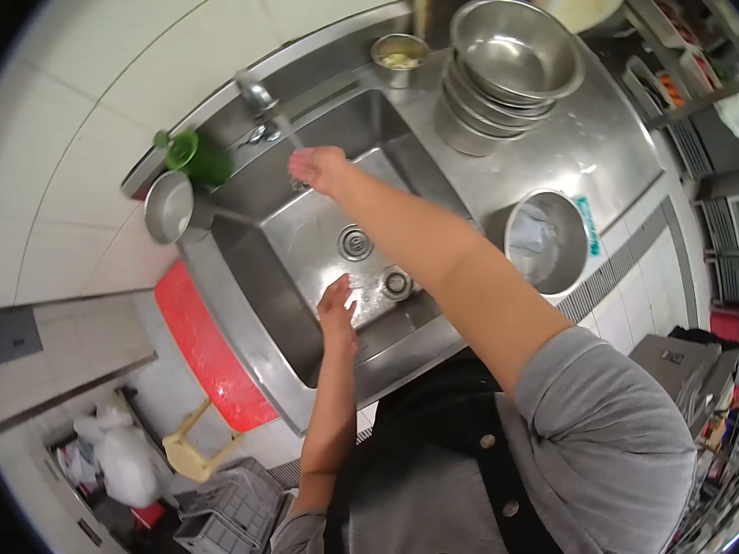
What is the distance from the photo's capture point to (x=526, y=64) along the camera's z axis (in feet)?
1.058

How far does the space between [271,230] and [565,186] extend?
896 mm

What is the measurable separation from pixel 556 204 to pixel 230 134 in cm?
77.6

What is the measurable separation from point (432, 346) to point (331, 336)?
0.238 m

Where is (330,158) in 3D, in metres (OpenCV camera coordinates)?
(-0.062, -0.183, 0.413)

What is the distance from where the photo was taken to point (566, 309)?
142.1 centimetres

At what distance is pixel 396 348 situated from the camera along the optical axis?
587 millimetres

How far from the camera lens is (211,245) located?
23.14 inches

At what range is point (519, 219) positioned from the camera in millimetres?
509

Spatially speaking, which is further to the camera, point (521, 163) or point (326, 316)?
point (521, 163)

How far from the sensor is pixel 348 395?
1.460 ft

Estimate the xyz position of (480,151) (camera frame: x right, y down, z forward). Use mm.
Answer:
(241, -278, 551)

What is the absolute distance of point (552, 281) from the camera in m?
0.534

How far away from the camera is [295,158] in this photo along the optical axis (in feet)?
1.632

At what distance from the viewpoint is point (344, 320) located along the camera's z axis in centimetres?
47.3

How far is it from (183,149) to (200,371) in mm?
844

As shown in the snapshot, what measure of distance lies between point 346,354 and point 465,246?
272mm

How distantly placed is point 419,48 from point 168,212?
0.685 metres

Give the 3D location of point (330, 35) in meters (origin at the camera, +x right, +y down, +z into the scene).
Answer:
(-0.087, -0.473, 0.404)
